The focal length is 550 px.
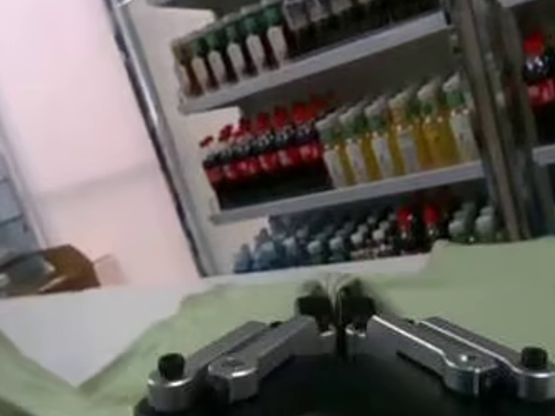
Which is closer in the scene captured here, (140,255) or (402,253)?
(402,253)

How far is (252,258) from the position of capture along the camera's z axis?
177.0 centimetres

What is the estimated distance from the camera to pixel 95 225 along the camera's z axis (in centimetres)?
306.1

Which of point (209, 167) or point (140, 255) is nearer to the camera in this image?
point (209, 167)

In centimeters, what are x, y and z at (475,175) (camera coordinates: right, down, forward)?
(47.3, -7.7, 127.9)

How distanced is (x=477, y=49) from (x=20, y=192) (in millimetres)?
2896

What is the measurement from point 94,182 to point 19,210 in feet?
2.33

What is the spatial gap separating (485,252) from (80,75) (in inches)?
99.73

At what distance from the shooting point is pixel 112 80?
263.0 cm

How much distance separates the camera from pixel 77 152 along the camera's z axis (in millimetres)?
2936

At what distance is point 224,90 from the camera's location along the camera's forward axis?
1.62m

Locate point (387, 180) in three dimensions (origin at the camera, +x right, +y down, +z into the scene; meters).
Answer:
(0.284, -0.071, 1.400)

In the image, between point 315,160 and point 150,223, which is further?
point 150,223

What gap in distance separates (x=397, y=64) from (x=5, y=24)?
2210 mm

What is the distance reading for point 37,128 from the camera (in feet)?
9.96

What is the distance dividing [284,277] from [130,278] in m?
2.44

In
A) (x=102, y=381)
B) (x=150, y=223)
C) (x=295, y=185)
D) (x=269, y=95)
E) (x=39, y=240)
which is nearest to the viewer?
(x=102, y=381)

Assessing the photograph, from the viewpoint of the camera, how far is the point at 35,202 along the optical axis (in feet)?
10.69

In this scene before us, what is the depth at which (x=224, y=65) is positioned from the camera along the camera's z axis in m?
1.62

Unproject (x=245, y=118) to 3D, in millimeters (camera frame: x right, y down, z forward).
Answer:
(-101, -293, 1820)

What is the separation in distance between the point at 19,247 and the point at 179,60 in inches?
89.76

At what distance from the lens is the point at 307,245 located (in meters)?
1.68

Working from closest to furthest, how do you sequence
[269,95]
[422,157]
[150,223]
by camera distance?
1. [422,157]
2. [269,95]
3. [150,223]
